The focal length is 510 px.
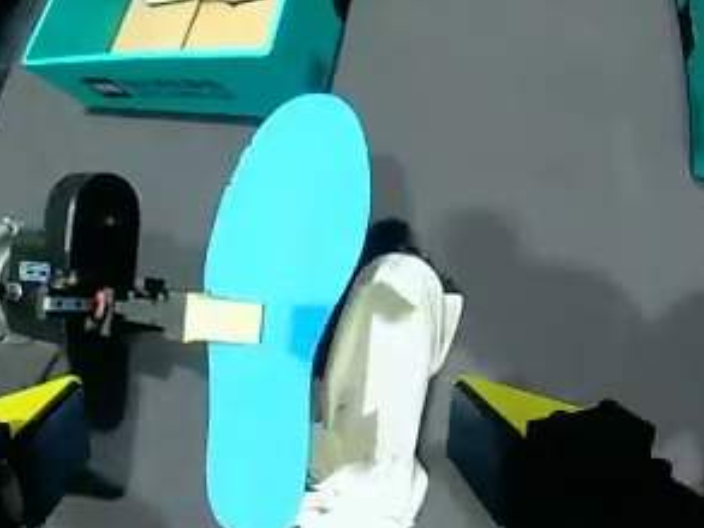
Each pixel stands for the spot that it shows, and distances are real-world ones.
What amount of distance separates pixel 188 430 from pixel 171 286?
16.3 centimetres

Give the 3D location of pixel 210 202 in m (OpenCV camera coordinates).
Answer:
(-0.158, -0.068, 0.552)

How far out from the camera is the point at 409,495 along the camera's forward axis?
400 mm

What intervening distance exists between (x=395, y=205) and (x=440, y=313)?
0.432 ft

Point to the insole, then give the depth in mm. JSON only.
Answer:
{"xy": [282, 303], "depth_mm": 270}

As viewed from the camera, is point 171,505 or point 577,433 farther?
point 171,505

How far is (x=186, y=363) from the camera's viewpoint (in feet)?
1.720

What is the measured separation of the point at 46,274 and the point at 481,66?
448 mm

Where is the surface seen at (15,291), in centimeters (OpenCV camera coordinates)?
(-21.2, 2.3, 27.4)

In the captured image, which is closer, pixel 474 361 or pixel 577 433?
pixel 577 433

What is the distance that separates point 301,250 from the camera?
273 millimetres

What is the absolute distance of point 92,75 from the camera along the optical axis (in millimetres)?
503

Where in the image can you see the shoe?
(378, 399)

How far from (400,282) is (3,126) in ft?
2.457

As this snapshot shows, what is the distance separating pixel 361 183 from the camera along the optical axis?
272mm

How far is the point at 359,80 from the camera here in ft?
1.735

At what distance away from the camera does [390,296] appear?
0.386 metres

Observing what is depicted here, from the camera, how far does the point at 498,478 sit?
92 mm

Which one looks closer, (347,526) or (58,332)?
(58,332)
